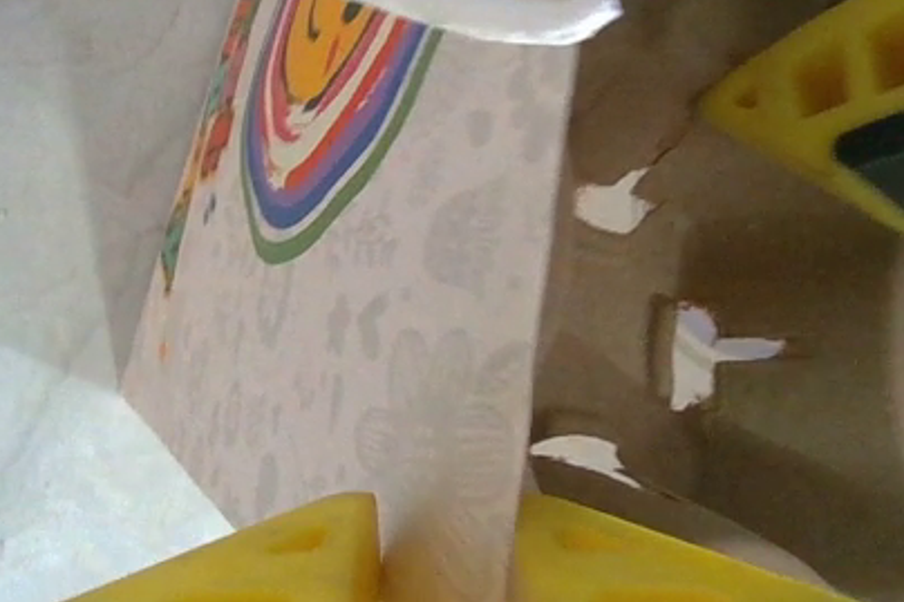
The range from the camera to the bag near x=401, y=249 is 5 inches.
